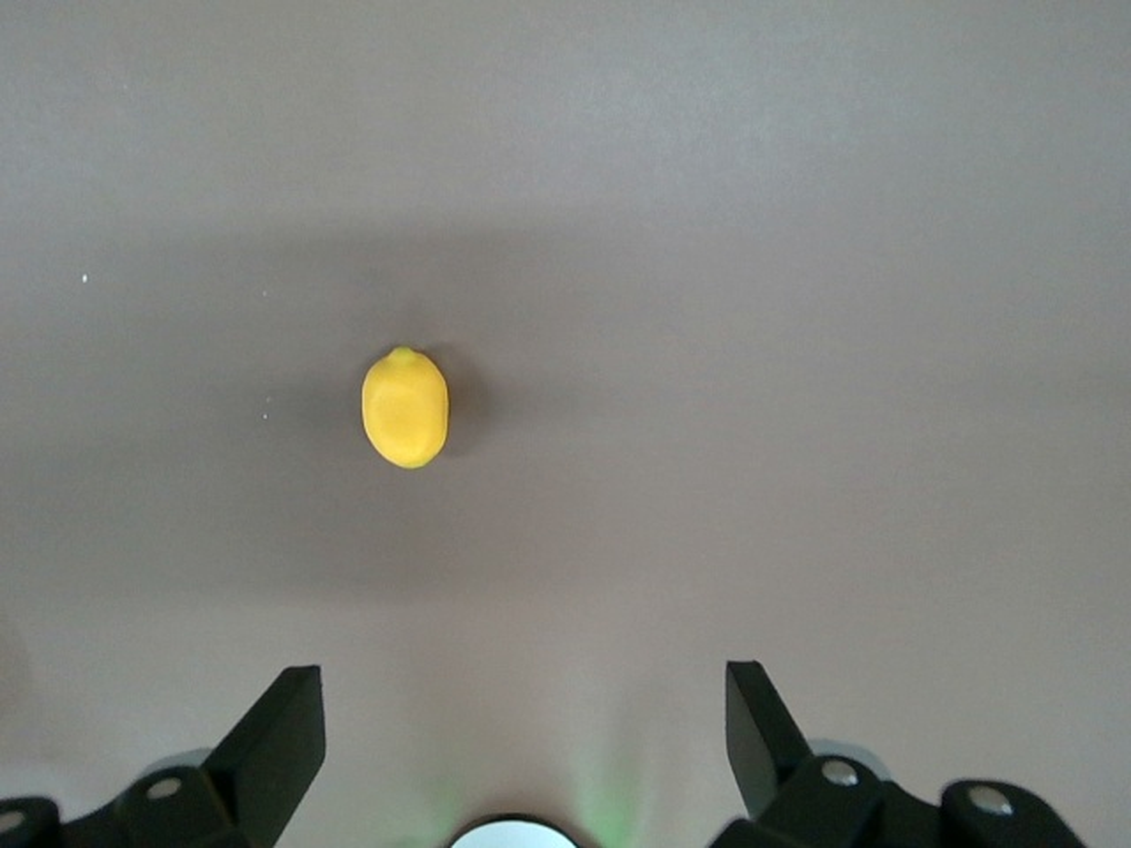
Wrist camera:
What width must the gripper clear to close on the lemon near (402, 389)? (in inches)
Approximately 2.4 inches.
